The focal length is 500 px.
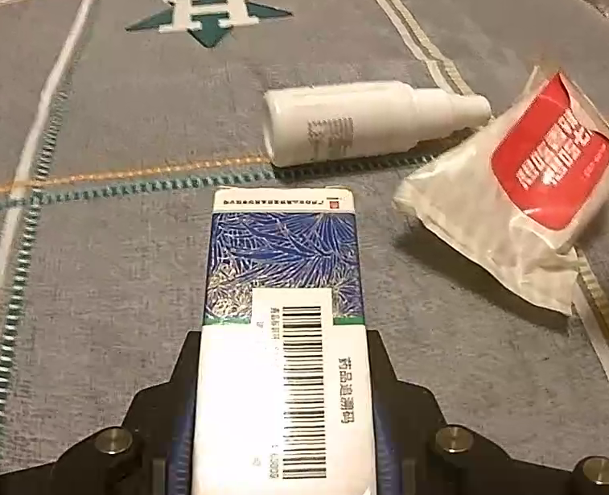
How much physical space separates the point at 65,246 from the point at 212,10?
20.1 centimetres

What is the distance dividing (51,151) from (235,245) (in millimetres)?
138

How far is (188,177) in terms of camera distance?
0.626 ft

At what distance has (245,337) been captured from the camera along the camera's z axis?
99 millimetres

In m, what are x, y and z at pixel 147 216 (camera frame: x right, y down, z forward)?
(-0.058, -0.011, 0.177)

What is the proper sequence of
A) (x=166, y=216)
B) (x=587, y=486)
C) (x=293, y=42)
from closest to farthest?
1. (x=587, y=486)
2. (x=166, y=216)
3. (x=293, y=42)

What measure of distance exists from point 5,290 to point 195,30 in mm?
195

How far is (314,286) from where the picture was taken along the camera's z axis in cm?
10.6

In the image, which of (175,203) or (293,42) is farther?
(293,42)

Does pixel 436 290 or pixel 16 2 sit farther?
pixel 16 2

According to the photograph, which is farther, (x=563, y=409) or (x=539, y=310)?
(x=539, y=310)

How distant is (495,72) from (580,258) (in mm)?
133

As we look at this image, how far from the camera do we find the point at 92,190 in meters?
0.18

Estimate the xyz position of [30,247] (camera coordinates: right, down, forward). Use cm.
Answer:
(-10.2, 0.1, 16.4)

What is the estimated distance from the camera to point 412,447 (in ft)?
0.26

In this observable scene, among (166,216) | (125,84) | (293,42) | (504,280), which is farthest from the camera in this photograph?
(293,42)

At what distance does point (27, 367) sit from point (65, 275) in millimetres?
37

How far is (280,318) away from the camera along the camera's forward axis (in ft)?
0.33

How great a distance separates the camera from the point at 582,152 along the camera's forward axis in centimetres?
16.3

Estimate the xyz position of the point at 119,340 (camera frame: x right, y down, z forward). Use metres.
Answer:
(-0.057, 0.029, 0.144)

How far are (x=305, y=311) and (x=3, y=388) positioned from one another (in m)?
0.10

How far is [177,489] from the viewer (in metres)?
0.08

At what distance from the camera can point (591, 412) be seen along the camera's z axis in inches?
5.18
